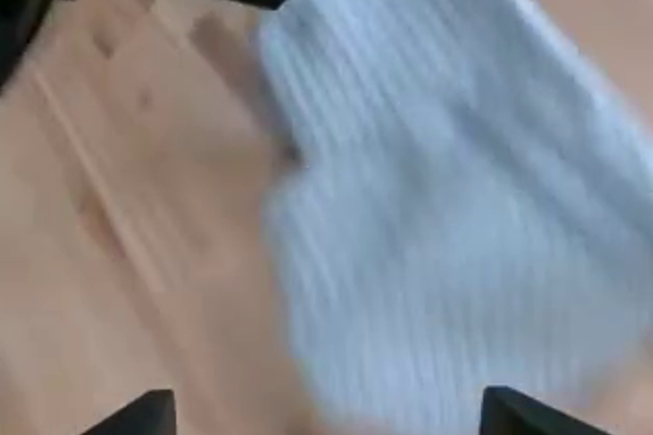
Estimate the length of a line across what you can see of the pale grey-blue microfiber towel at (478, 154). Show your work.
Real size: about 13.8 cm
Edge pixels: (289, 325), (585, 60)
Size in the image = sqrt((585 - 289)^2 + (325 - 60)^2) = 397 px
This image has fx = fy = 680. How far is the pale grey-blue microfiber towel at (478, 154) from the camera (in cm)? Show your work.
Distance = focal length * real size / size in the image = 680 * 13.8 / 397 = 23.6 cm
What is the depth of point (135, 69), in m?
0.36
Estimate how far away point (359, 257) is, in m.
0.25
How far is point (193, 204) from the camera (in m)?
0.31
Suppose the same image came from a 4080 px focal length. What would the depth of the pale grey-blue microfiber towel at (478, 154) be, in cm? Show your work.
Distance = focal length * real size / size in the image = 4080 * 13.8 / 397 = 141.8 cm
